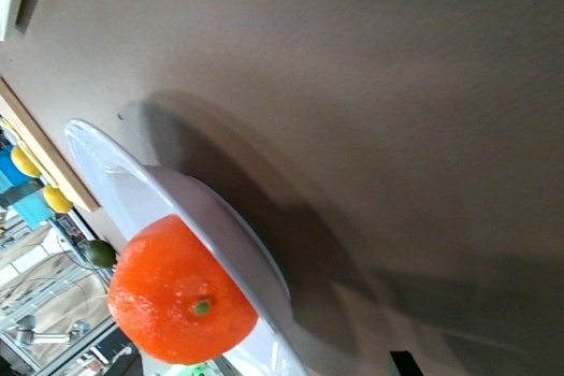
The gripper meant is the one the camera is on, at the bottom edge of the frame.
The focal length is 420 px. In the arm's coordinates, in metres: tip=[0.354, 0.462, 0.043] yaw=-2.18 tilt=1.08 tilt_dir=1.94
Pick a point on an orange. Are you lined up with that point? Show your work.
Orange: at (176, 302)
Spot straight below the gripper: (340, 287)
Error right in the image ≈ -0.043 m
Error up in the image ≈ 0.003 m
Image right, in the arm's axes = (cos(yaw), sin(yaw)) = (cos(-2.18), sin(-2.18)) = (-0.572, -0.820)
Image up, in the arm's axes = (-sin(yaw), cos(yaw)) = (0.820, -0.572)
Move = error right × image right + error up × image up = -0.043 × (-0.572, -0.820) + 0.003 × (0.820, -0.572) = (0.027, 0.034) m
Goal = tip + move = (0.354, 0.462) + (0.027, 0.034) = (0.381, 0.496) m
Distance to move = √(0.027² + 0.034²) = 0.043 m
Lined up (within 0.02 m)? 0.043 ≥ 0.02, so no
